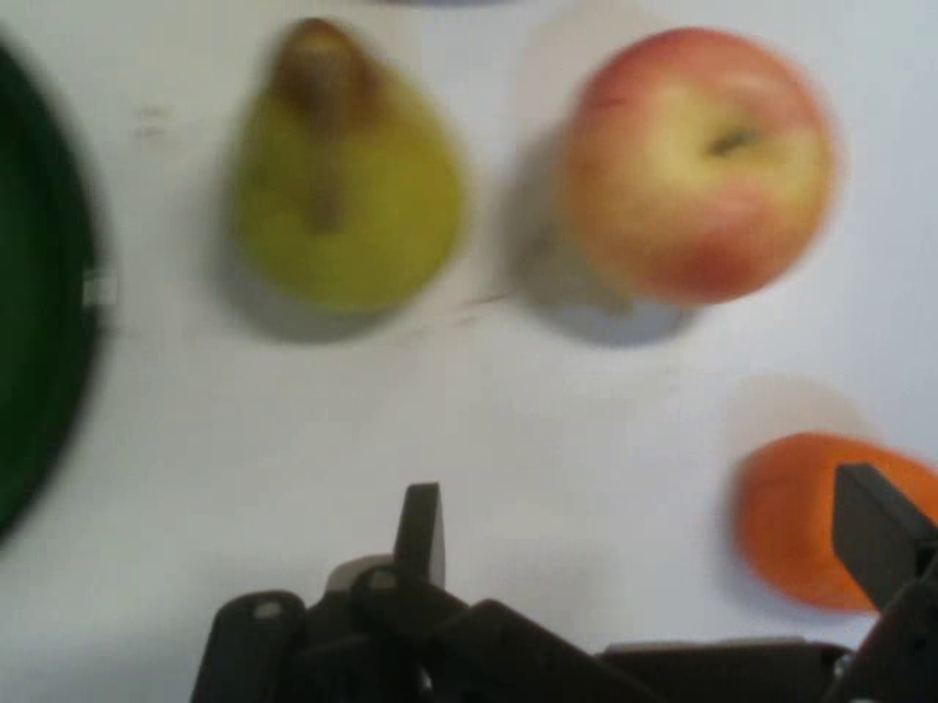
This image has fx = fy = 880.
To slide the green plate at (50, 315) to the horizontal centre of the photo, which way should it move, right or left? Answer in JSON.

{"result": "right"}

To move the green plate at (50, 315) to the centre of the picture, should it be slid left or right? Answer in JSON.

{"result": "right"}

